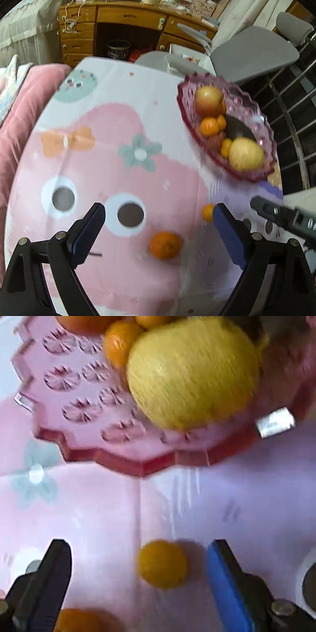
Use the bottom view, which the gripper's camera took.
(1) the smaller orange at x=163, y=564 how wide
Give it in centimeters. Number only.
Solution: 3.5
(2) The pink bowl at x=86, y=398 and the smaller orange at x=163, y=564: which one is nearer to the camera?
Solution: smaller orange
